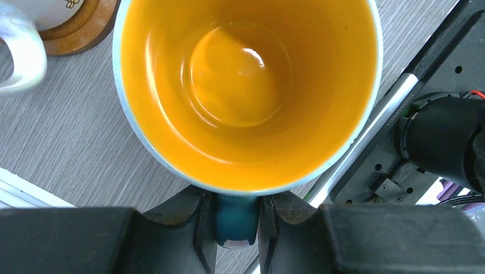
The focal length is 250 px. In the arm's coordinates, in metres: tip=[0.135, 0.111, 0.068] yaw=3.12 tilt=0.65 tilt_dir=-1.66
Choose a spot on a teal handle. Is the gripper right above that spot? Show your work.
Teal handle: pixel (236, 208)
Spot straight below the gripper: (238, 168)
Gap right in the image ≈ -0.002 m
Gap up in the image ≈ -0.002 m
Image right, in the arm's axes = (cos(yaw), sin(yaw)) = (cos(3.12), sin(3.12)) = (-1.000, 0.022)
Image up, in the arm's axes = (-sin(yaw), cos(yaw)) = (-0.022, -1.000)
Move = gap right × image right + gap up × image up = -0.002 × (-1.000, 0.022) + (-0.002) × (-0.022, -1.000) = (0.002, 0.002) m
Target = tip + move = (0.135, 0.111) + (0.002, 0.002) = (0.137, 0.113) m
Distance to move = √(0.002² + 0.002²) = 0.003 m
Lined up (within 0.02 m)? 0.003 < 0.02, so yes
